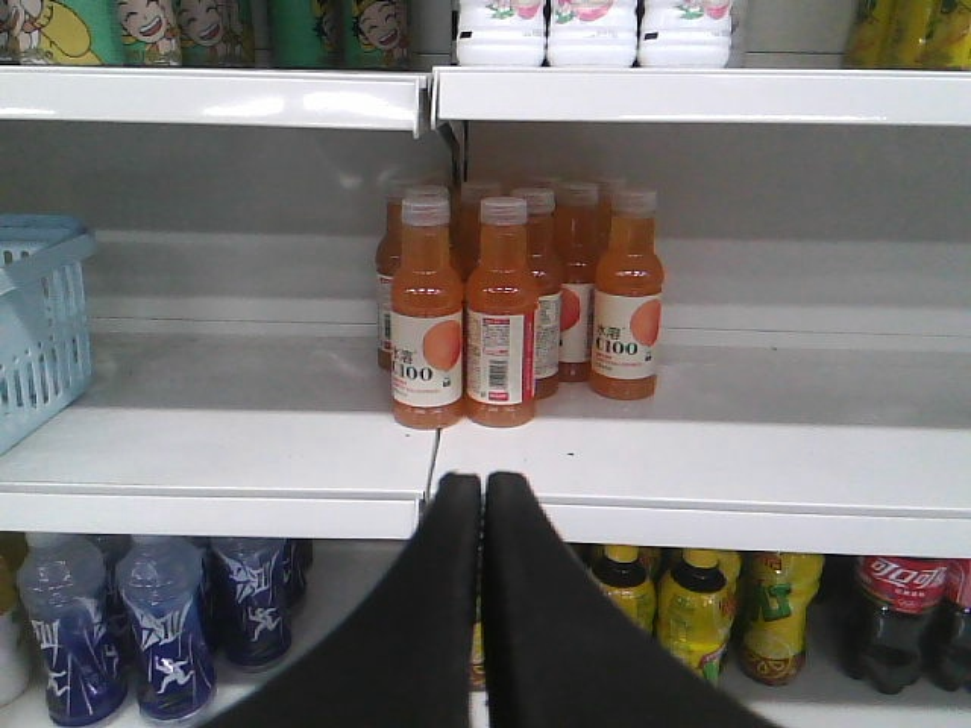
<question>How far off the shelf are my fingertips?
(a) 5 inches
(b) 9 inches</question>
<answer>(b)</answer>
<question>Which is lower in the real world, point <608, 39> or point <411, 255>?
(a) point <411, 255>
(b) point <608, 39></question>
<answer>(a)</answer>
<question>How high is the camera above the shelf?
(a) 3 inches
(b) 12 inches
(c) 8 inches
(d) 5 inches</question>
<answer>(b)</answer>
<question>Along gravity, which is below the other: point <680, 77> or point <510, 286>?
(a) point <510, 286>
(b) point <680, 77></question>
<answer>(a)</answer>
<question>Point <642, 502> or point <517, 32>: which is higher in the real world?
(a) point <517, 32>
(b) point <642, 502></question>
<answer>(a)</answer>
